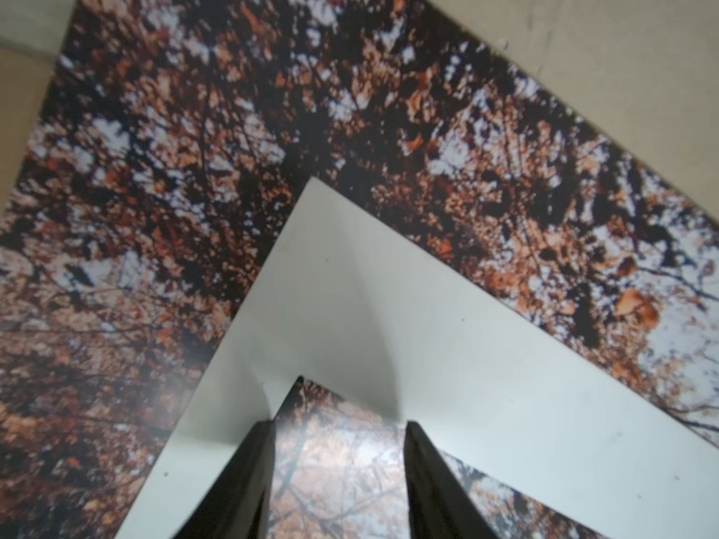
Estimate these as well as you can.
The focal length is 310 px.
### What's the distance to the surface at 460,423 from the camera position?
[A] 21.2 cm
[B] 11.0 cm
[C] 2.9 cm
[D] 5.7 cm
B

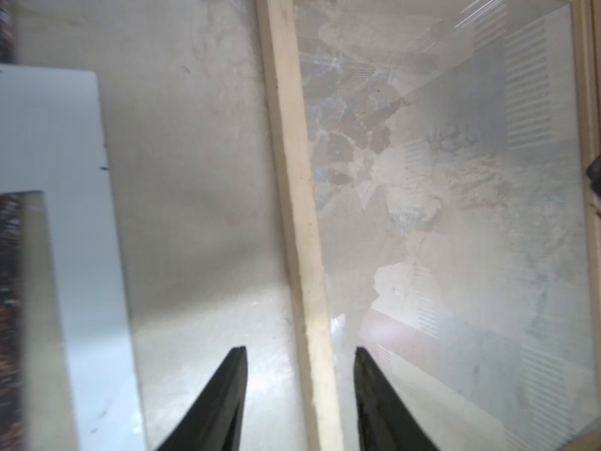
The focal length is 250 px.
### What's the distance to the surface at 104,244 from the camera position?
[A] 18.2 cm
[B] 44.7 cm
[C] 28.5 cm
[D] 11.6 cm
D

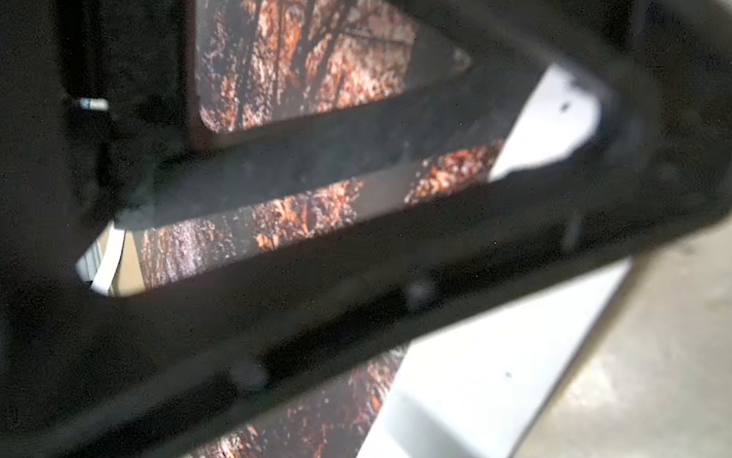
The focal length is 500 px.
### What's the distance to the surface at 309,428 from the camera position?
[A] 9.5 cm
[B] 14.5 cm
B

